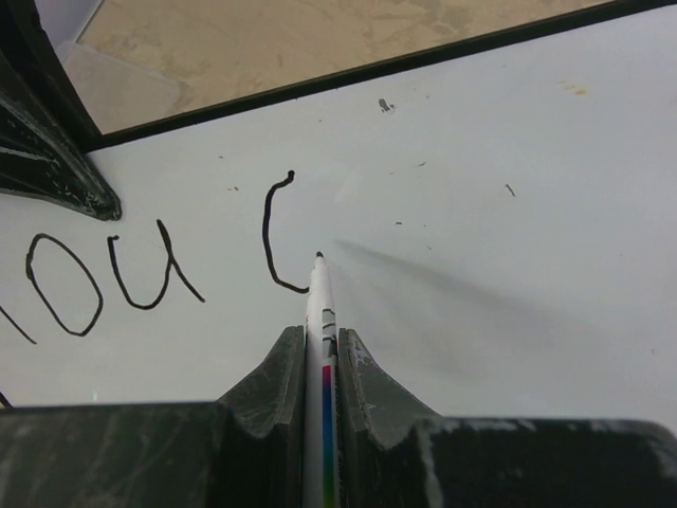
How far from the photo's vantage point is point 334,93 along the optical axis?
0.18 meters

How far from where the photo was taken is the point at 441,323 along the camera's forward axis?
227 millimetres

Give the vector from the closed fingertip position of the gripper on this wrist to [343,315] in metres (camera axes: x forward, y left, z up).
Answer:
(0.086, -0.007, -0.003)

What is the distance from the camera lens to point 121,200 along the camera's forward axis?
0.714 ft

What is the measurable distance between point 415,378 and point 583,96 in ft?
0.50

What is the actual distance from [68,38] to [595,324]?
2.178ft

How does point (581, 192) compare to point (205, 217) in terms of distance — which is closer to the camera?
point (581, 192)

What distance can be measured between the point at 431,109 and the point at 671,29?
0.08 meters

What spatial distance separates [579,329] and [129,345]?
24.0 centimetres

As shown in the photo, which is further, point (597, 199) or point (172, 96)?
point (172, 96)

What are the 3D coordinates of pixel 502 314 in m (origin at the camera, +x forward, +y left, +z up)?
(0.219, -0.078, -0.029)

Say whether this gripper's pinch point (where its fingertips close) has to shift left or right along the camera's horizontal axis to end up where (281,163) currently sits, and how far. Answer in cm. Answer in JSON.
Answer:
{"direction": "left", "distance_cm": 2.0}

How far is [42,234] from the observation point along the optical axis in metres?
0.23

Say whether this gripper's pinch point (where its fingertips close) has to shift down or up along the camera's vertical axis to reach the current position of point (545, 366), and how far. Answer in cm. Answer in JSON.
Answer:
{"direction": "down", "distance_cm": 2.8}

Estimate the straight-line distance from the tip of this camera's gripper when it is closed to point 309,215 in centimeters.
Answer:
7.6

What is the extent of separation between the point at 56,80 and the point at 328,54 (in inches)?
12.17

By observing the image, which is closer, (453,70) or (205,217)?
(453,70)

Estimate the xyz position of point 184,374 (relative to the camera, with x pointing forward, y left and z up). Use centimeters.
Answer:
(26.6, 9.0, -7.0)

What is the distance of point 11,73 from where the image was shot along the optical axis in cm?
17.2

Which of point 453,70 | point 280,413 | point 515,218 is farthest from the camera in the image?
point 515,218

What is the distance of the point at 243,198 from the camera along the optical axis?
0.683ft

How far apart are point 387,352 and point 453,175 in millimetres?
99

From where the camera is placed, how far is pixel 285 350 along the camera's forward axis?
0.11 metres

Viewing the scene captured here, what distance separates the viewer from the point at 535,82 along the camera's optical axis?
170 mm

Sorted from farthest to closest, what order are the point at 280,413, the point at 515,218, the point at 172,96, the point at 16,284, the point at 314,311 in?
the point at 172,96 > the point at 16,284 > the point at 515,218 > the point at 314,311 > the point at 280,413

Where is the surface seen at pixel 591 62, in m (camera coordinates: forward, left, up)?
(0.165, -0.090, 0.068)

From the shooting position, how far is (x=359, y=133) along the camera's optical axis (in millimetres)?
188
